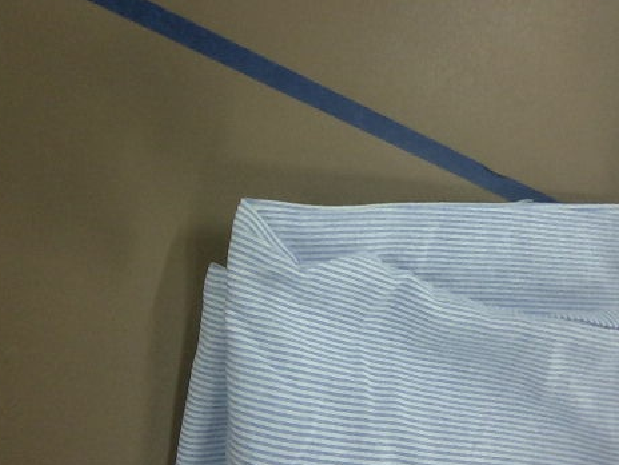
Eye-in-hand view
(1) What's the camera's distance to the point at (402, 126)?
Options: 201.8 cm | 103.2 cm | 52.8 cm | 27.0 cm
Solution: 27.0 cm
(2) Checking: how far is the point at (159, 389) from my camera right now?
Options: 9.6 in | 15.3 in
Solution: 9.6 in
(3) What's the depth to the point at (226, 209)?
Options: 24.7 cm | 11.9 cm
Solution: 24.7 cm
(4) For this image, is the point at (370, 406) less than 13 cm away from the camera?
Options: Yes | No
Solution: No
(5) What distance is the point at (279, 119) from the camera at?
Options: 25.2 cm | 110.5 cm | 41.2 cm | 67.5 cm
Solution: 25.2 cm
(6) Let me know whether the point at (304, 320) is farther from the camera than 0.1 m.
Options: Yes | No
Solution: Yes
